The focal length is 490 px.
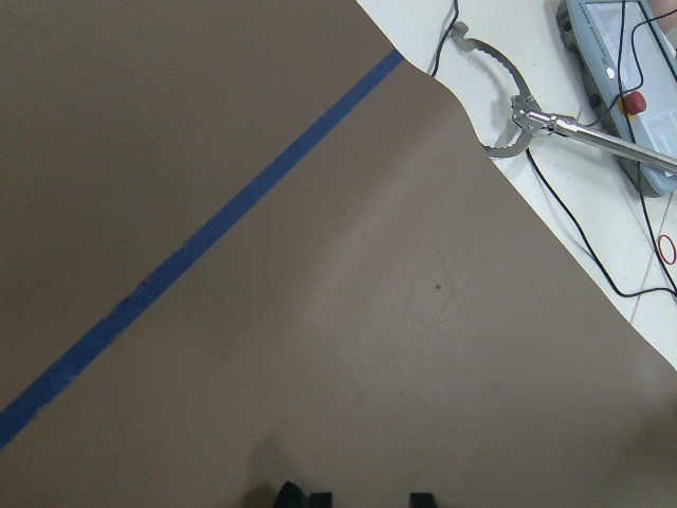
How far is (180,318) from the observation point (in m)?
0.227

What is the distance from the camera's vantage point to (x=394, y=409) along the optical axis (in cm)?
27.1

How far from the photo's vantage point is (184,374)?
22.2 cm

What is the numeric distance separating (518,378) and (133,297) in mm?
241

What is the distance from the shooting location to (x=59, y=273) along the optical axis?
207 millimetres

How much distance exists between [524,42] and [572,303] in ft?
1.288

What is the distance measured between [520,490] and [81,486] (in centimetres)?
24.4

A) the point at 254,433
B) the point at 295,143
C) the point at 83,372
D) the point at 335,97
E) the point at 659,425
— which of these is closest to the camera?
the point at 83,372

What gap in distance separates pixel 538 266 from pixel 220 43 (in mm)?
261

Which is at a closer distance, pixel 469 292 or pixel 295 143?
pixel 295 143

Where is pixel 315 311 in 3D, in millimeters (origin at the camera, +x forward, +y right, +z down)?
(262, -12, 29)

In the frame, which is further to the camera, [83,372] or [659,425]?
[659,425]

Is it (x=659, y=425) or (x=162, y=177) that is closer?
(x=162, y=177)

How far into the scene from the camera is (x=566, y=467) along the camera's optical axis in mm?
324

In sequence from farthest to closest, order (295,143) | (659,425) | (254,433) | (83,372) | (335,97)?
(659,425) > (335,97) > (295,143) > (254,433) > (83,372)

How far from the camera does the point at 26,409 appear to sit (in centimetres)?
19.0

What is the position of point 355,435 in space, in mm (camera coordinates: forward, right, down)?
(256, 9, 93)

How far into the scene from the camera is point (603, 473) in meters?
0.339

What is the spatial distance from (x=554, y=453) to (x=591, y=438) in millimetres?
40

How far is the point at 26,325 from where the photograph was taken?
0.197 meters

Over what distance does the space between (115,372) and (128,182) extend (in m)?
0.087

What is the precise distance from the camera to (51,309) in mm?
202

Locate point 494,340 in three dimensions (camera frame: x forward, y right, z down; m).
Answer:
(0.321, 0.101, 0.054)
